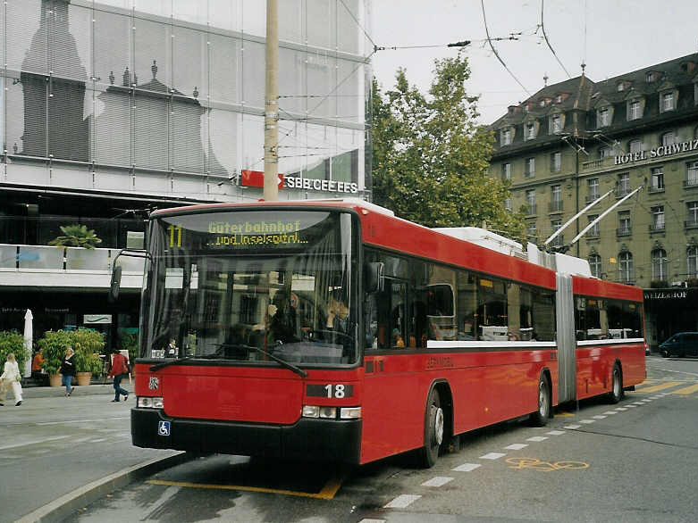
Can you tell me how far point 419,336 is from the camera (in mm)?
10043

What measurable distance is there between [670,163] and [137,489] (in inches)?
1593

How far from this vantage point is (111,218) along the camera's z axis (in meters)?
31.5

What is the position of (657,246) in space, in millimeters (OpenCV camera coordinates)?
(16992, -813, 50606)

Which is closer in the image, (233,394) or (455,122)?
(233,394)

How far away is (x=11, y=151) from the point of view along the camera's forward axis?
27.8 meters

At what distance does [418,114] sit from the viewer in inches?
1578

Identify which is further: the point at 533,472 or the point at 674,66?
the point at 674,66

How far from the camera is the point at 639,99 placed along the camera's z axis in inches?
2173

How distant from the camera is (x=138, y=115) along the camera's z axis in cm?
2991

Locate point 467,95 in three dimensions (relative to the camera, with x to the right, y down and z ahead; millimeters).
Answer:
(5169, -7249, 39898)

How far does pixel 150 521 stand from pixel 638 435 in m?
8.95

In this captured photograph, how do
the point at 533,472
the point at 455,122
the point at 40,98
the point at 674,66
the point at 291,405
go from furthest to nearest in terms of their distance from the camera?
the point at 674,66 → the point at 455,122 → the point at 40,98 → the point at 533,472 → the point at 291,405

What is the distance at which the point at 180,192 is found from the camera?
30.6 m

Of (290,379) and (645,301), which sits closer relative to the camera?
(290,379)

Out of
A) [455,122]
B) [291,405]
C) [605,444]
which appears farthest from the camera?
[455,122]

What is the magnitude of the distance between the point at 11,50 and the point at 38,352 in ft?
30.2

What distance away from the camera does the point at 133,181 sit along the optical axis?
29.9m

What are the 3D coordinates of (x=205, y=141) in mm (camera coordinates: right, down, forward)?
(-4877, -4074, 31057)

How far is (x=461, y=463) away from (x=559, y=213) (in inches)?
2141

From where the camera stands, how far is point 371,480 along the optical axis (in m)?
9.57

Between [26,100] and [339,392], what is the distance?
2261cm

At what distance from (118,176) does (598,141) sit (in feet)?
89.5
